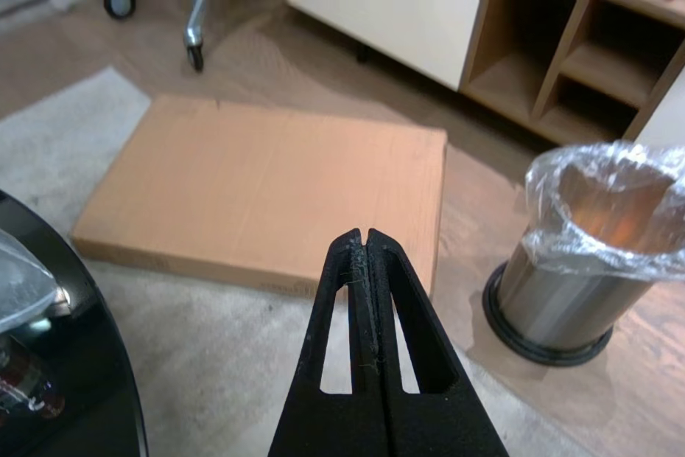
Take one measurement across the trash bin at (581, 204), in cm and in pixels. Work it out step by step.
True size: about 24.3 cm
Edges: (548, 152), (640, 295)
Apparent size = sqrt((640 - 548)^2 + (295 - 152)^2) = 170 px
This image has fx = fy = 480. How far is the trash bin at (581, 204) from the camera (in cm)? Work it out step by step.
Depth = focal length * true size / apparent size = 480 * 24.3 / 170 = 68.6 cm
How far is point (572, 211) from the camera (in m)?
0.771
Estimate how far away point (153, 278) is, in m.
0.966
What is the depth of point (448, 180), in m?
1.117
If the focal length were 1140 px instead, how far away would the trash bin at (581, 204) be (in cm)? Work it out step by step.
Depth = focal length * true size / apparent size = 1140 * 24.3 / 170 = 163.0 cm
